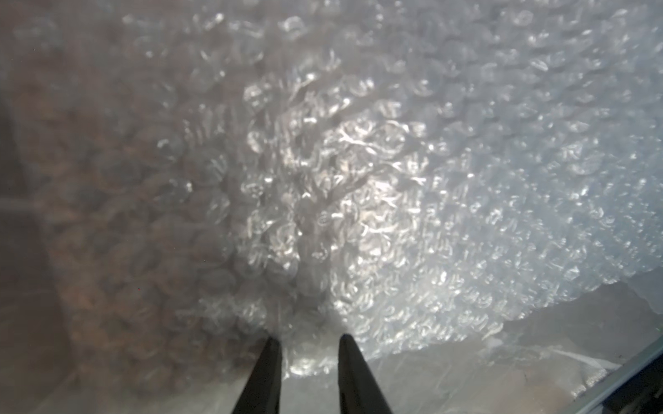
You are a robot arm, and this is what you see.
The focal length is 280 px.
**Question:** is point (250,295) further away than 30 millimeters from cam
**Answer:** Yep

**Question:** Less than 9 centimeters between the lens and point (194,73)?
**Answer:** Yep

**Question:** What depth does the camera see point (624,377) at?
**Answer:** 24.9 centimeters

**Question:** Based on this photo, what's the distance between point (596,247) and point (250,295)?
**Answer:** 18.1 centimeters

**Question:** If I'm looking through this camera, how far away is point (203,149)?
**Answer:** 6.6 centimeters

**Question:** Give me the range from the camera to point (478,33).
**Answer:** 8.5 centimeters

